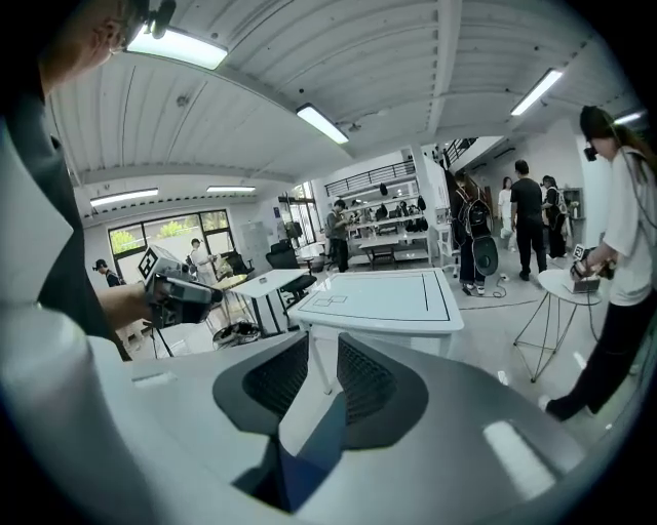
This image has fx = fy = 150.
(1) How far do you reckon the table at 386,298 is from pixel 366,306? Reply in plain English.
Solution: 0.11 m or so.
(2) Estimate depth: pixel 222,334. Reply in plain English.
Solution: Somewhere near 1.76 m.
